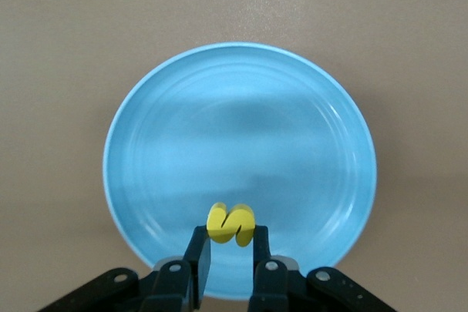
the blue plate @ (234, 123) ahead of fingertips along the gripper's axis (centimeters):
6.6
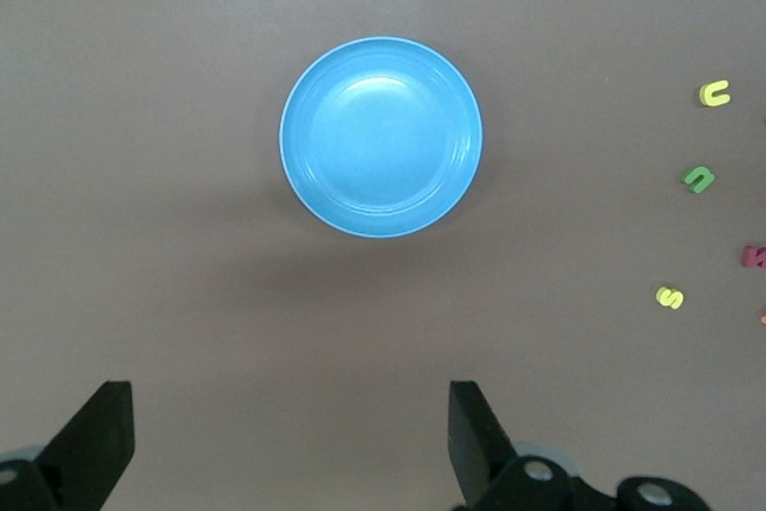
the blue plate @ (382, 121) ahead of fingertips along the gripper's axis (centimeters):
38.4
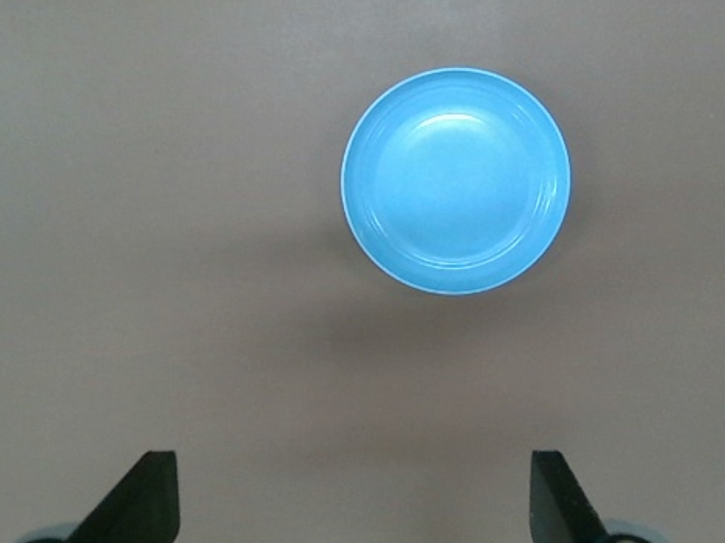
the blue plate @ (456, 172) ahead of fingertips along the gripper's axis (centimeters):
37.8
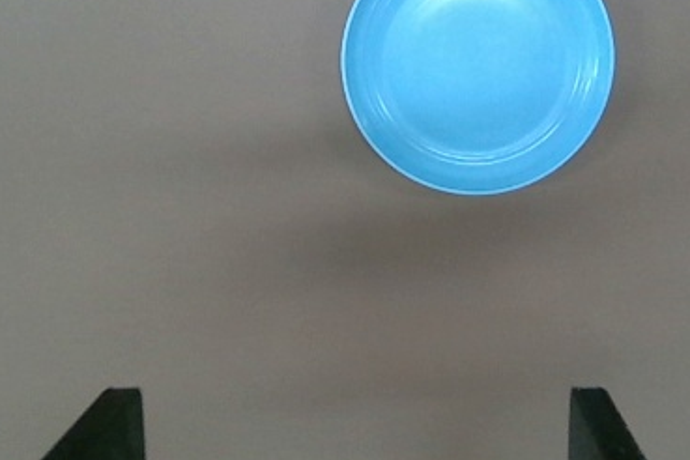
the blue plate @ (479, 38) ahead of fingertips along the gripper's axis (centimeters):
38.4
